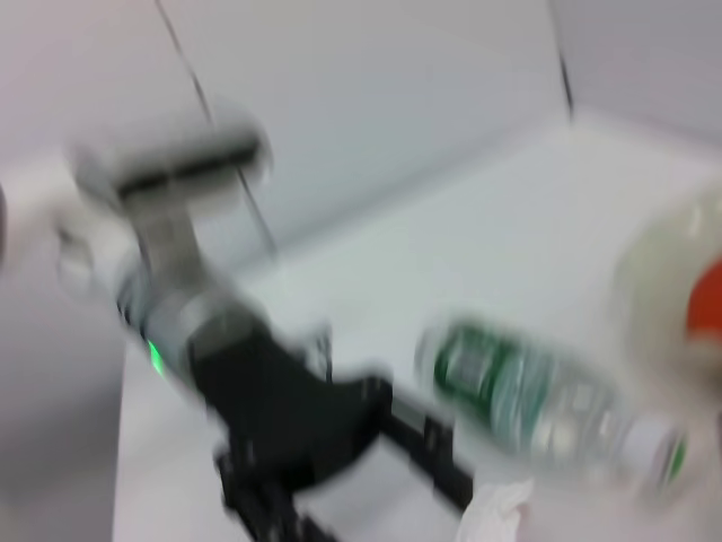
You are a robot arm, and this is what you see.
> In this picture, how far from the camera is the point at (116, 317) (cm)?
Around 79.6 cm.
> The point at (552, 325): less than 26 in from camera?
Yes.
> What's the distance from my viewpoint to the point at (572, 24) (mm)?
Around 766 mm.
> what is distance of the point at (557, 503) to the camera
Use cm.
Around 37.2 cm.
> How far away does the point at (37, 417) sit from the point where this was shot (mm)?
Around 806 mm.
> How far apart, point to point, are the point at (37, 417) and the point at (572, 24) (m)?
Around 0.759 m.
